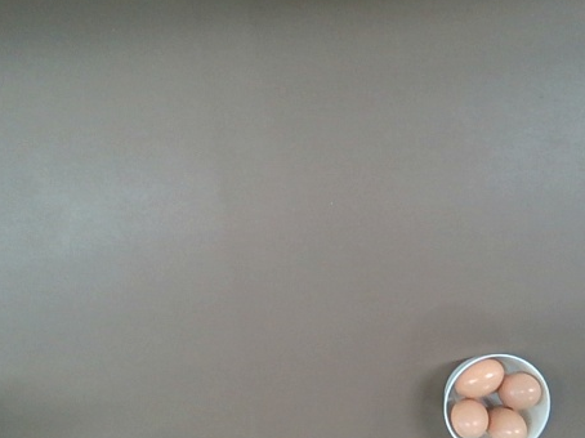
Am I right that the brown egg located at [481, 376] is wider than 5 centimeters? no
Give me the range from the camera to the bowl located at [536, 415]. It's roughly 55.1 centimeters from the lens.
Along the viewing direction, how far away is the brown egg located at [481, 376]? The camera is 54.7 centimeters from the brown egg located at [481, 376].
